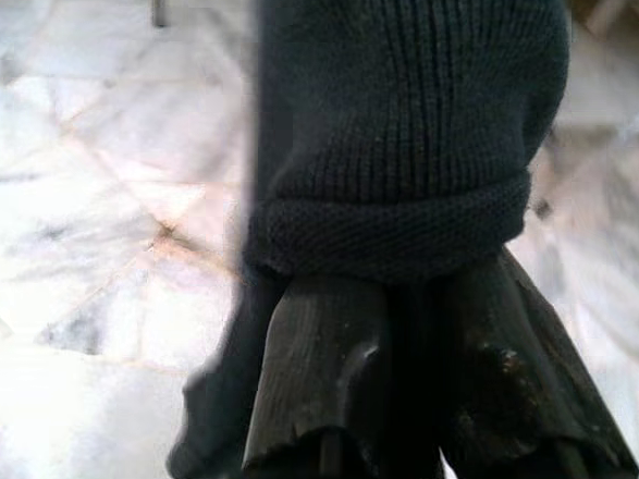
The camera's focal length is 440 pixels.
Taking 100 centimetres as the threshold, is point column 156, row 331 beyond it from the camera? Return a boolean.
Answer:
false
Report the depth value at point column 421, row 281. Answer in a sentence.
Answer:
Seen from the camera, point column 421, row 281 lies at a depth of 6.2 centimetres.
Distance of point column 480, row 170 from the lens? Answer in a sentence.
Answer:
Point column 480, row 170 is at a depth of 6.3 centimetres.
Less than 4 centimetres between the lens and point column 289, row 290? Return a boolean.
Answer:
false
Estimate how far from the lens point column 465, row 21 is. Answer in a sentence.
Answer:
The camera is separated from point column 465, row 21 by 5.9 centimetres.
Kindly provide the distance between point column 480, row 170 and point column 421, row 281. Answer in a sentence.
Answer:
The real-world distance between point column 480, row 170 and point column 421, row 281 is approximately 1.8 centimetres.
